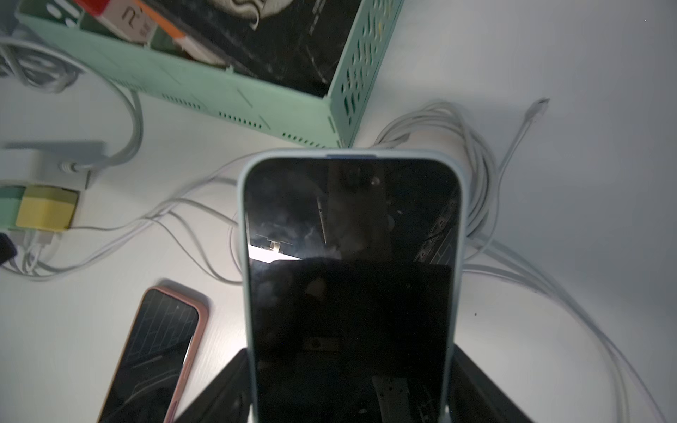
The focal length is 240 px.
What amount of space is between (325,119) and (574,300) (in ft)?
0.827

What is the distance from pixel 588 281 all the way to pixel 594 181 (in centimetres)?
8.4

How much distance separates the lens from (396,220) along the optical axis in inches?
3.12

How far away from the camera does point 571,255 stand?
0.207 m

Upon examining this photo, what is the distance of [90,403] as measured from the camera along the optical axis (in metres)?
0.250

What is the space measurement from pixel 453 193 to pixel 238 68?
169 millimetres

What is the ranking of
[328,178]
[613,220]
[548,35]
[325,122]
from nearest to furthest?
[328,178] < [325,122] < [613,220] < [548,35]

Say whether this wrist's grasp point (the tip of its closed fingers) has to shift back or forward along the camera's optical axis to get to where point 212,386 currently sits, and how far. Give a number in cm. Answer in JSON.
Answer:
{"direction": "back", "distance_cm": 2.2}

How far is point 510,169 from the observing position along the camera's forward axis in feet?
0.736

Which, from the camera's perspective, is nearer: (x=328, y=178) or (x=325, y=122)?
(x=328, y=178)

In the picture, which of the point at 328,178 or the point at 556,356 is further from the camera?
the point at 556,356

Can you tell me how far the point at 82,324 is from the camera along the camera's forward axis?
0.866 feet

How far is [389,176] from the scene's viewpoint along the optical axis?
76 millimetres

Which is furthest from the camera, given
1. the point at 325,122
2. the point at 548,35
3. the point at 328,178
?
the point at 548,35

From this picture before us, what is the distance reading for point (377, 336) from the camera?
3.38 inches

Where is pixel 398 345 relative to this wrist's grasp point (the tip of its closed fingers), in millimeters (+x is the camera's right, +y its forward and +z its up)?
(20, -9, 8)

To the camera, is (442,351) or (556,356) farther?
(556,356)

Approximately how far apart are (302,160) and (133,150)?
32.6 cm

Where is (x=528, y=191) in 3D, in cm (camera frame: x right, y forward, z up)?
(17.2, 21.9, 2.4)

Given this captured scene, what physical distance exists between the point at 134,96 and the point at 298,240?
1.190ft

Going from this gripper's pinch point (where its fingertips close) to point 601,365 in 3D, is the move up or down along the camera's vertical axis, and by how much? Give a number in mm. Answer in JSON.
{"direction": "down", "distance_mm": 61}

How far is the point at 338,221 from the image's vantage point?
0.260 feet

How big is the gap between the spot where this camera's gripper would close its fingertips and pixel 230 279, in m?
0.192

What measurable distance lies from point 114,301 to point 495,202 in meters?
0.410

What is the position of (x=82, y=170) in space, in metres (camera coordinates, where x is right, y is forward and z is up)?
(-0.297, 0.271, 0.052)

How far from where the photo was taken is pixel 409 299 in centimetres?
8.4

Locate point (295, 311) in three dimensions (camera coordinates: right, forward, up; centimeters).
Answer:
(-1.6, 8.3, -3.0)
